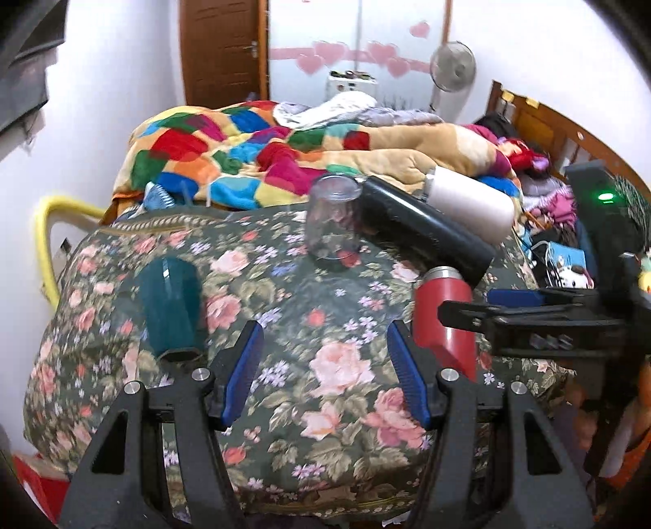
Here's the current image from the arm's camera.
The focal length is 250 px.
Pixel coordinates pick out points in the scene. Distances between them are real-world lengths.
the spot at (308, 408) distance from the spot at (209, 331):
12.7 centimeters
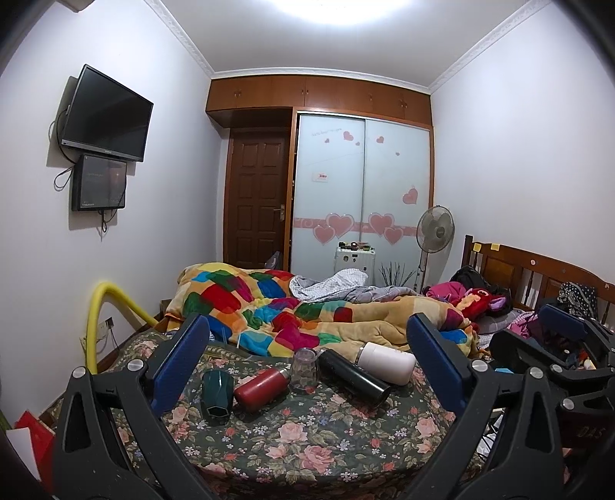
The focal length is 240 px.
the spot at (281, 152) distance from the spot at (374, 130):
123.3 centimeters
